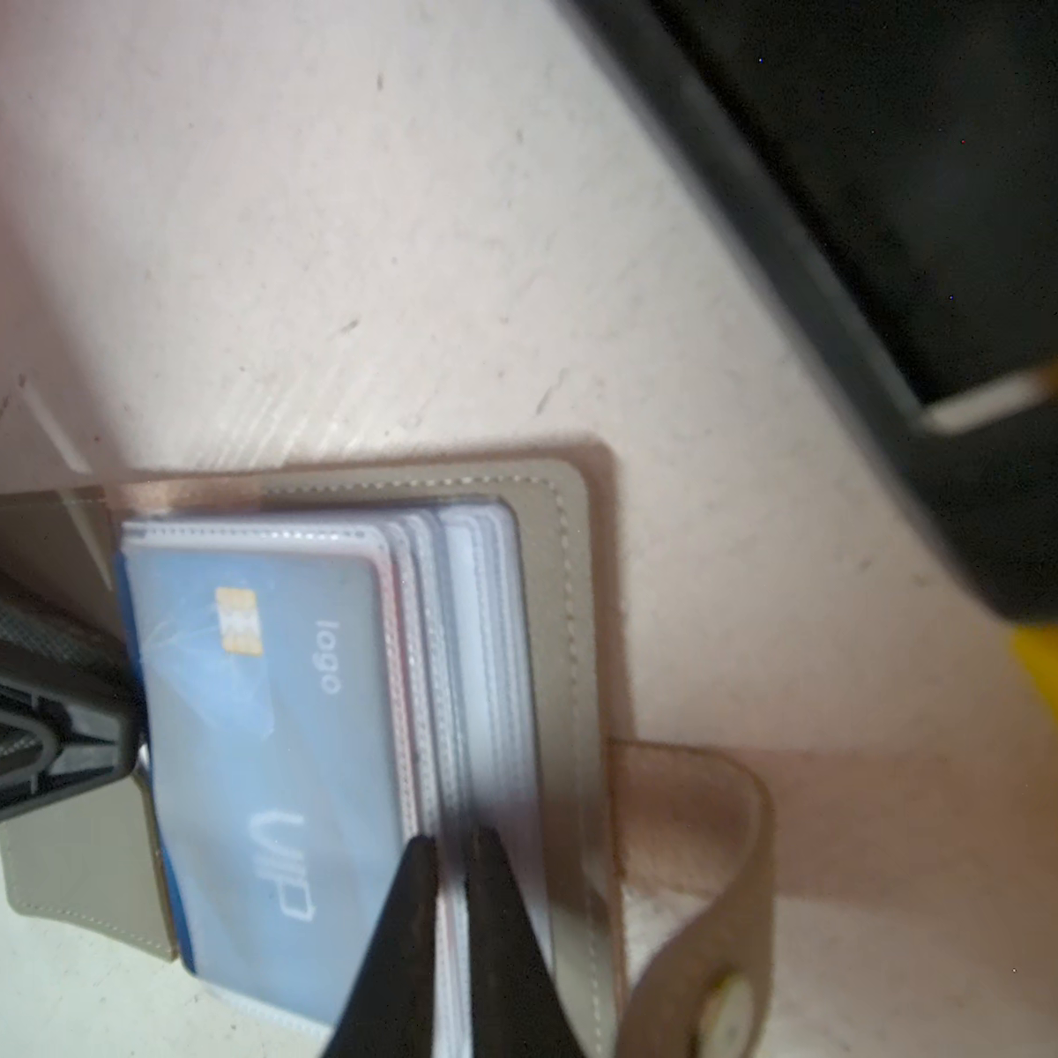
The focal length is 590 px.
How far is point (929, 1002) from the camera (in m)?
0.079
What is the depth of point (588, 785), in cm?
9.0
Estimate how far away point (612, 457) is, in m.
0.081
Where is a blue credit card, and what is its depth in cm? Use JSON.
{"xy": [259, 629], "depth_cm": 10.2}
